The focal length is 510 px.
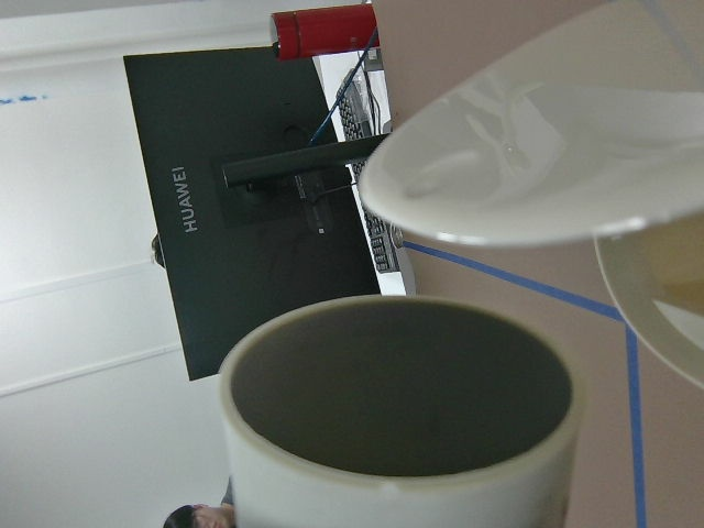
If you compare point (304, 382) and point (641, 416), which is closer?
point (304, 382)

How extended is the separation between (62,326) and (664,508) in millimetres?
2527

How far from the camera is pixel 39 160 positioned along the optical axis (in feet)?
7.50

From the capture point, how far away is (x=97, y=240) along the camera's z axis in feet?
7.81

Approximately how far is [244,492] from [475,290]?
1.681 feet

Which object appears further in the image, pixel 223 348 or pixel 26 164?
pixel 26 164

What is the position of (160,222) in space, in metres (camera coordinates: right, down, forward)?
(-0.292, -0.060, 0.769)

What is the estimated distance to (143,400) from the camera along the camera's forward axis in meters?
2.48

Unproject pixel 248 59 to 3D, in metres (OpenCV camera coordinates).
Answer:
(-0.183, -0.351, 0.882)

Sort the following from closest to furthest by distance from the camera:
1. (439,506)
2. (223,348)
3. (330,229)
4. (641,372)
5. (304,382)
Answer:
(439,506) < (304,382) < (641,372) < (223,348) < (330,229)

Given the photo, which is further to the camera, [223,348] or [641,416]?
[223,348]

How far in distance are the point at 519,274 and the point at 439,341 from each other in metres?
0.36

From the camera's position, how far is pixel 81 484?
2.41 metres

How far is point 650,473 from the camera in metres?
0.39

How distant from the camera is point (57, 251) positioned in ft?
7.65

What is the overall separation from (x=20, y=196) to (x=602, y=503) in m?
2.55

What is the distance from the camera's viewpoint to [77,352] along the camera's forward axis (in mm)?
2375

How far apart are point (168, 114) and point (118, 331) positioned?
190.2cm

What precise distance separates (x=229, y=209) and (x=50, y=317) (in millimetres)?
1973

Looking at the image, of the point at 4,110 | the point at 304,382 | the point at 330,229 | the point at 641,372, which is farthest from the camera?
the point at 4,110

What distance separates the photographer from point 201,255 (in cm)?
77.2

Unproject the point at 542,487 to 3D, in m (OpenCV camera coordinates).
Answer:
(0.044, 0.053, 0.118)

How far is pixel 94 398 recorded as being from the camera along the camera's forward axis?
240.8cm
